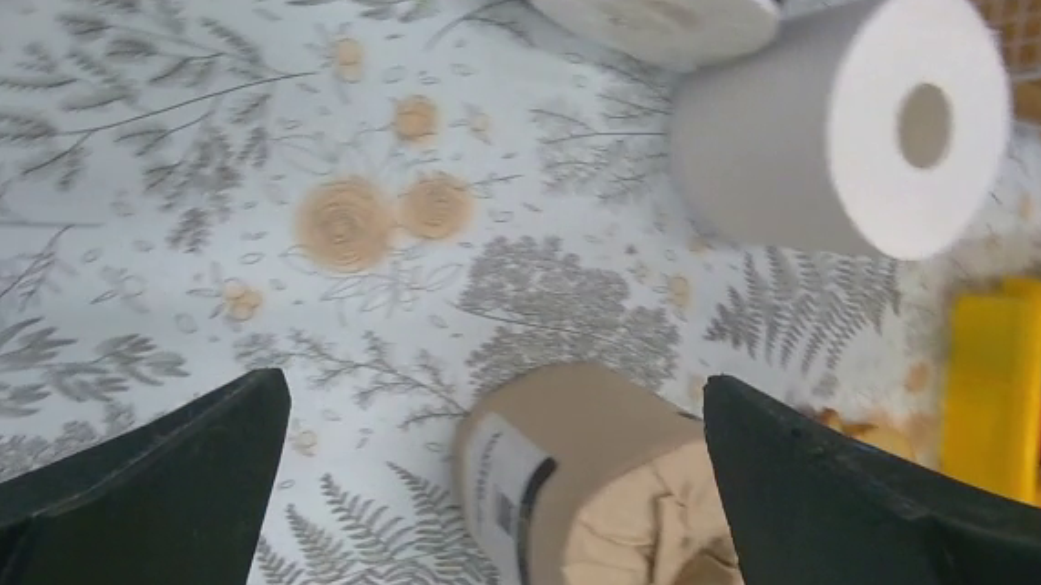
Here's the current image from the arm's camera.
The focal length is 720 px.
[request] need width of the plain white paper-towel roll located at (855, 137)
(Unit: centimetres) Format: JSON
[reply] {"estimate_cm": 10}
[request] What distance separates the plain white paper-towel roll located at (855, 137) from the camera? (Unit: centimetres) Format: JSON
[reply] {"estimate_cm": 28}
